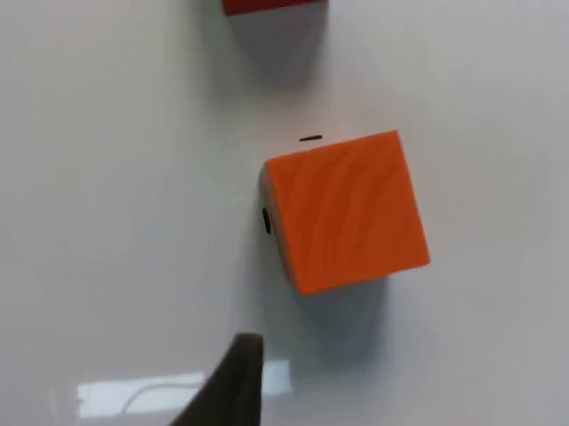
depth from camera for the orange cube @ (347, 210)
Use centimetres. 18.8 centimetres
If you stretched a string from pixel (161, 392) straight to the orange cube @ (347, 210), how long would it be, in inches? 4.7 inches
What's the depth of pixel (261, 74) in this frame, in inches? 9.5 inches
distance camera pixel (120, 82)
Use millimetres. 235 millimetres
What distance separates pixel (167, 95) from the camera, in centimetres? 23.7 centimetres
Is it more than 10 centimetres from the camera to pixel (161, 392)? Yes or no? Yes
